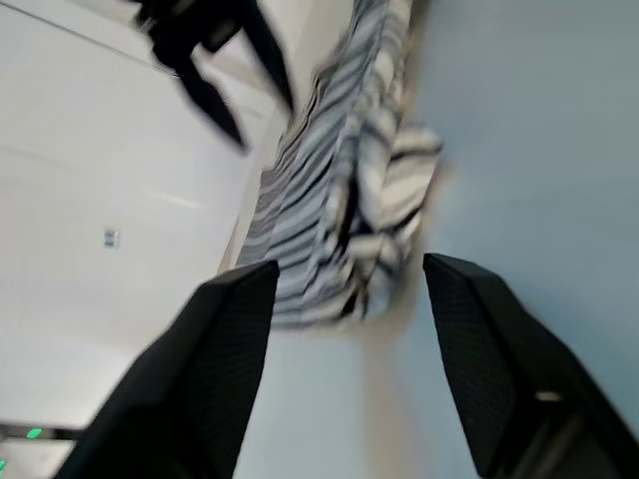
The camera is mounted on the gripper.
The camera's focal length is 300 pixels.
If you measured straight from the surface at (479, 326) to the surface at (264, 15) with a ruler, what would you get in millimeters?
Roughly 242 millimeters.
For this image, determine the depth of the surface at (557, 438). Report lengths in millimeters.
The surface at (557, 438) sits about 50 millimeters away.
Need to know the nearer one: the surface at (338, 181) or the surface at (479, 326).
The surface at (479, 326), I think.
